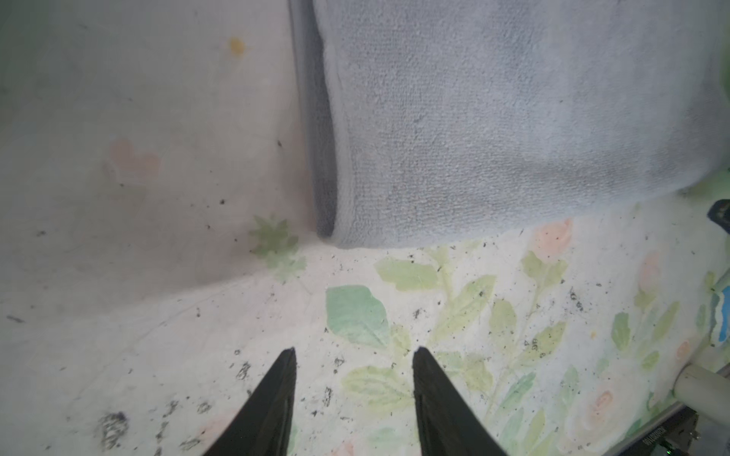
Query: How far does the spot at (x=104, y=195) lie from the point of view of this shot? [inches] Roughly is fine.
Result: 4 in
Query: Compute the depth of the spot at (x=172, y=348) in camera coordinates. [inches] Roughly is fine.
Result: 5 in
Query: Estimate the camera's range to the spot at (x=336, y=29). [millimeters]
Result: 114 mm
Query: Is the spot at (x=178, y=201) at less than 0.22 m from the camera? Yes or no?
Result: yes
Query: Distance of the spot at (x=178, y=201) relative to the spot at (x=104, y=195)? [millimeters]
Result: 25 mm
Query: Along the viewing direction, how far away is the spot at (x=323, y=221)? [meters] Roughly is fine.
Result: 0.13 m
